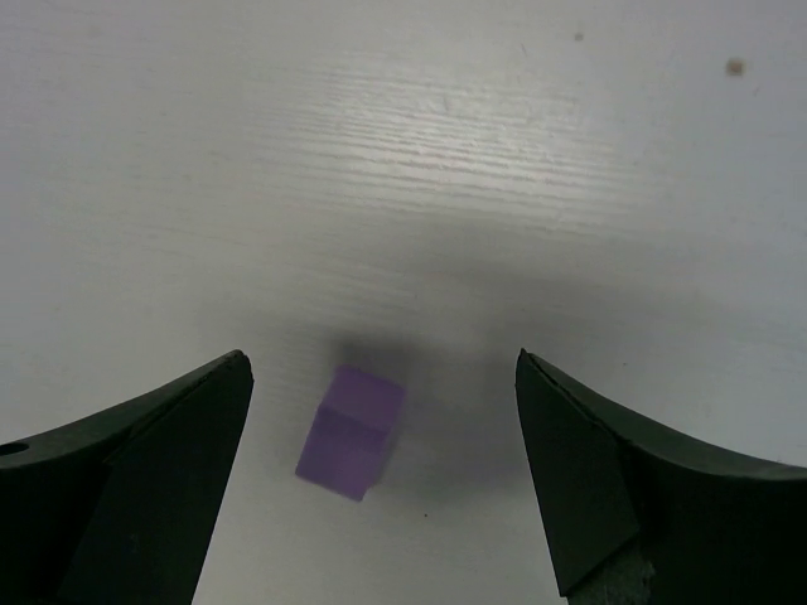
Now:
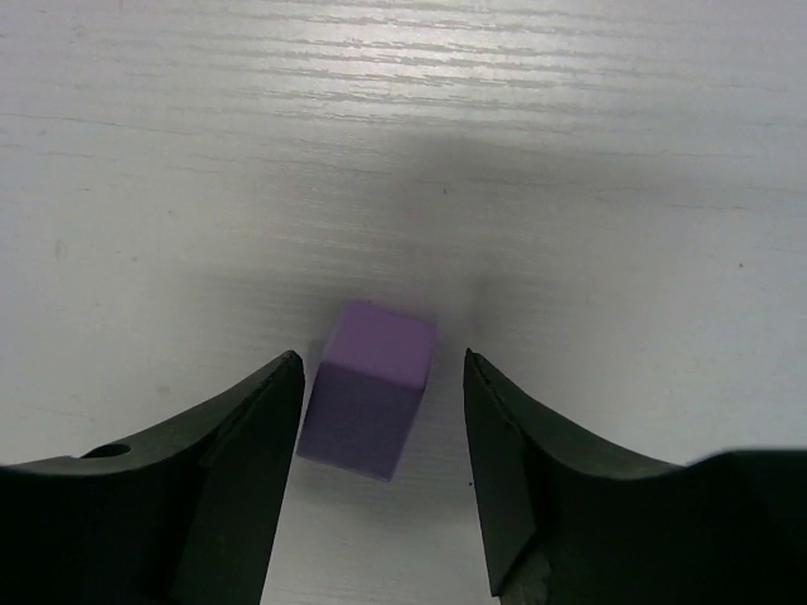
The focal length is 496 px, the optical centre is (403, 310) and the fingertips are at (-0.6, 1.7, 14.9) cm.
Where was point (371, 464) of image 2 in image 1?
[347, 486]
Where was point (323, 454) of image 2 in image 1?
[315, 474]
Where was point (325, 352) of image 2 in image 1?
[322, 398]
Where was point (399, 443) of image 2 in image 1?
[368, 472]
